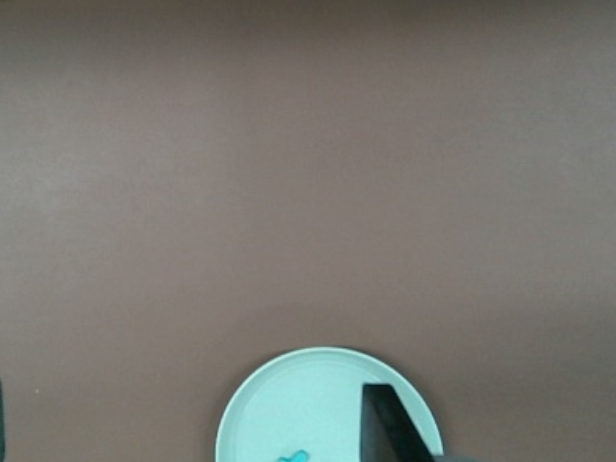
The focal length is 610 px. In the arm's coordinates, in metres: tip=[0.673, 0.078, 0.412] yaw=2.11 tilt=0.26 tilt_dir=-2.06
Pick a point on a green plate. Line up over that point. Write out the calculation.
Green plate: pixel (263, 426)
Going straight down, the gripper lands at: (272, 282)
Error right in the image ≈ -0.010 m
Error up in the image ≈ -0.130 m
Image right, in the arm's axes = (cos(yaw), sin(yaw)) = (cos(2.11), sin(2.11)) = (-0.513, 0.858)
Image up, in the arm's axes = (-sin(yaw), cos(yaw)) = (-0.858, -0.513)
Move = error right × image right + error up × image up = -0.010 × (-0.513, 0.858) + (-0.130) × (-0.858, -0.513) = (0.117, 0.058) m
Goal = tip + move = (0.673, 0.078) + (0.117, 0.058) = (0.790, 0.136) m
Distance to move = √(0.117² + 0.058²) = 0.131 m
Lined up before moving (within 0.02 m)? 0.131 ≥ 0.02, so no
